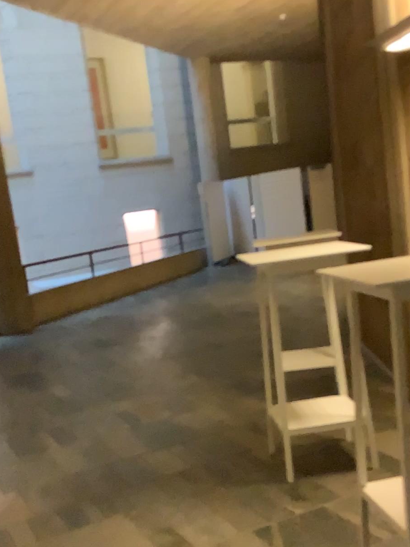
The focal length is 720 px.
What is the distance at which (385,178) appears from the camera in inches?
199

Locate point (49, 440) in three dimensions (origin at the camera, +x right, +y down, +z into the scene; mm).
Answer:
(-1048, 1120, 4784)

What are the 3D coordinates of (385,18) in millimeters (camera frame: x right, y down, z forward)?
(1116, -1570, 4559)

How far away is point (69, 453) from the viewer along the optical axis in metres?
4.48

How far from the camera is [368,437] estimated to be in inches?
113

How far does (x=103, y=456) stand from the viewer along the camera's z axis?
436 centimetres

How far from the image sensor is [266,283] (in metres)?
3.70

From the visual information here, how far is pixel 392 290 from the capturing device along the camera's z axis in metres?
2.40

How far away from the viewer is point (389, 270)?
2.53m

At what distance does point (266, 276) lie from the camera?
145 inches

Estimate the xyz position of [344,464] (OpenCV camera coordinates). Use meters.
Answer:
(0.76, 1.04, 3.88)

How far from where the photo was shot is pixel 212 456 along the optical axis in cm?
414
